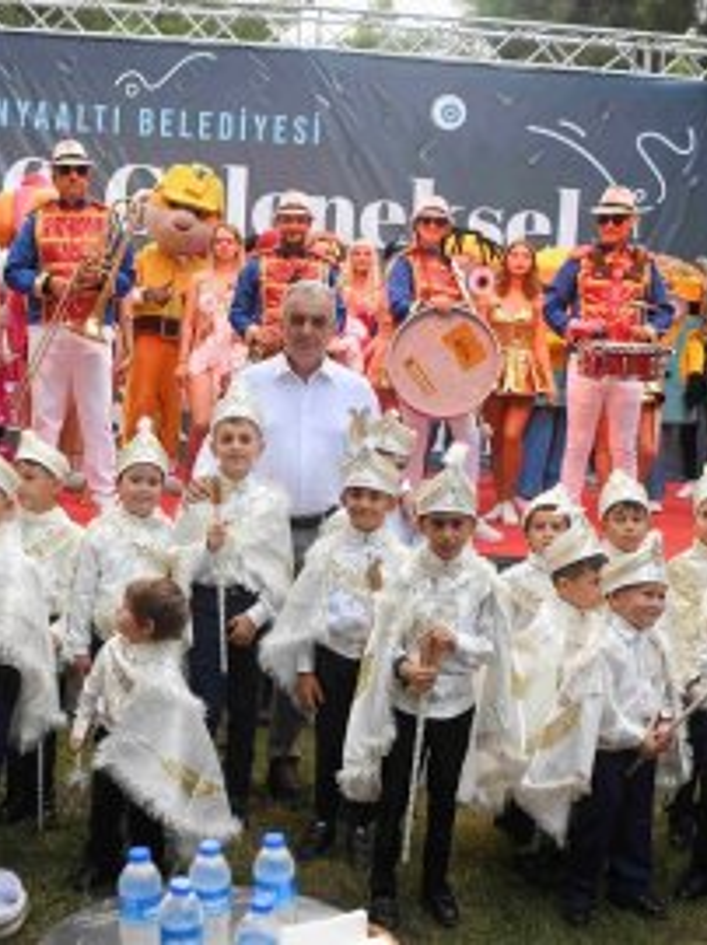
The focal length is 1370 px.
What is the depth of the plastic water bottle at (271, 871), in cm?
375.0
